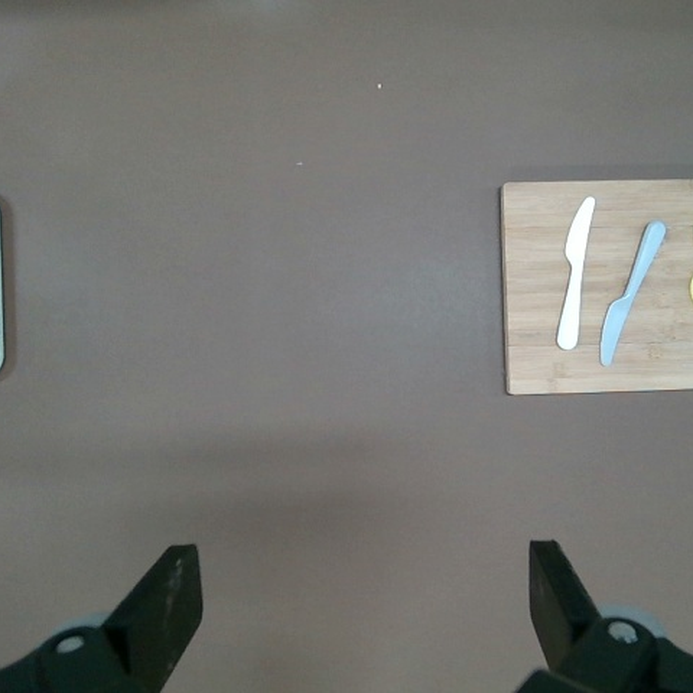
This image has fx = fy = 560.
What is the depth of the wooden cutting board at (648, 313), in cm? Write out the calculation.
Actual size ≈ 23.7 cm
Endpoints: (645, 181), (651, 390)
Size in pixels = √((651 - 645)² + (390 - 181)²) = 209 px
Distance from the camera = focal length · actual size / size in pixels = 560 · 23.7 / 209 = 63.5 cm
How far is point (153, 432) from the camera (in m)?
0.625
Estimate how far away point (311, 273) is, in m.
0.631
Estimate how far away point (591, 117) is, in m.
0.641
